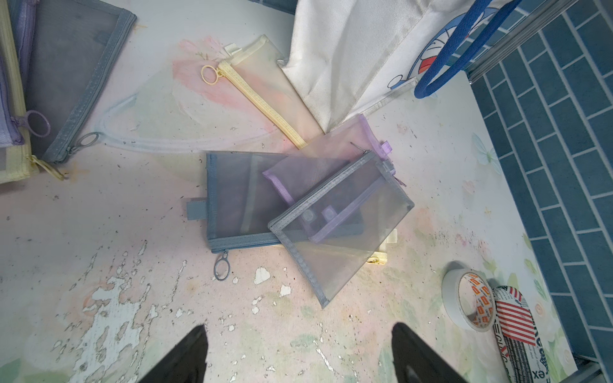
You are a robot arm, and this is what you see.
the pale yellow pouch at (265, 90) vs the spot at pixel (395, 159) farther - the spot at pixel (395, 159)
foreground pick, the blue-grey pouch at (239, 198) vs the lilac pouch at (315, 165) - the blue-grey pouch
depth order the spot at pixel (66, 283) vs the spot at pixel (444, 287) - farther - the spot at pixel (444, 287)
